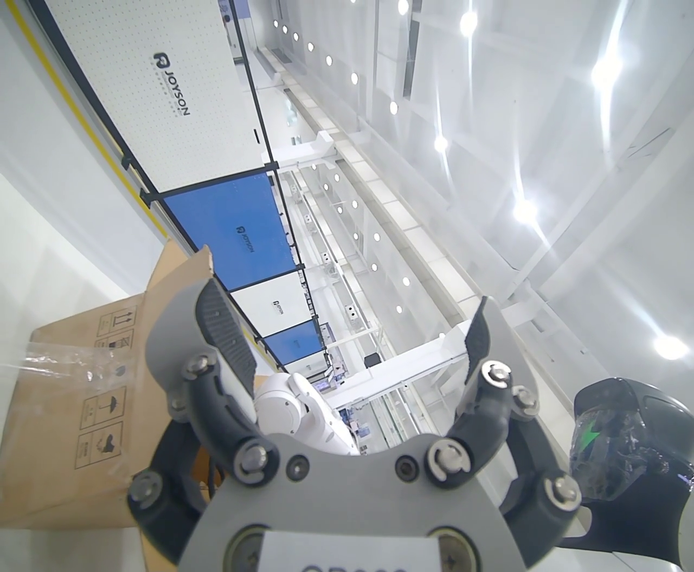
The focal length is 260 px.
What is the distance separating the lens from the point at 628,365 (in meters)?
3.319

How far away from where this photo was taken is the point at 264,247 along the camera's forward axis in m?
3.028

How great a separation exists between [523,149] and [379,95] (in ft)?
12.614

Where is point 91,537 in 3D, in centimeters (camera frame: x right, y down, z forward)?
(-32.6, 31.2, 27.7)

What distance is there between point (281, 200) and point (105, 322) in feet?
8.497

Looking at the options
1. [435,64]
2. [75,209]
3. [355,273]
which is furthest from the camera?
[355,273]

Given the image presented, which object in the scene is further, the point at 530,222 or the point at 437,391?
the point at 437,391

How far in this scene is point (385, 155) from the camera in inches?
254.13

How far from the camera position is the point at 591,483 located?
355 millimetres

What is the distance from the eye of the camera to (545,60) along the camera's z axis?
3.065 m

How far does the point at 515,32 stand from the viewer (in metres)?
3.221

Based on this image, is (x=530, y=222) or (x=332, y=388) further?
(x=332, y=388)

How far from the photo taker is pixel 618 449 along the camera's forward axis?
34.9 cm

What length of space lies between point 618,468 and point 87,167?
2568 millimetres

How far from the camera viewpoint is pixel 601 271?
331.8 cm

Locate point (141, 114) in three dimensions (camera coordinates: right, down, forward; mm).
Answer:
(-1528, -1223, 1740)

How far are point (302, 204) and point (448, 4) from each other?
18.671ft

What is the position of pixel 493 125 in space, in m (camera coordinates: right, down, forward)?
(2.215, -2.554, 4.018)

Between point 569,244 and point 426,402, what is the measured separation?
4882 mm

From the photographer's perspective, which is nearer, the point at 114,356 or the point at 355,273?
the point at 114,356

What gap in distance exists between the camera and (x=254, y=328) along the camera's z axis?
13.630 feet

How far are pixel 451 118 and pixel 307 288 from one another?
4034 mm

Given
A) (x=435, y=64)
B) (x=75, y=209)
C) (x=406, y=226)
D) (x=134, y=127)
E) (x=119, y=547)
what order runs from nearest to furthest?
(x=119, y=547) < (x=75, y=209) < (x=134, y=127) < (x=435, y=64) < (x=406, y=226)
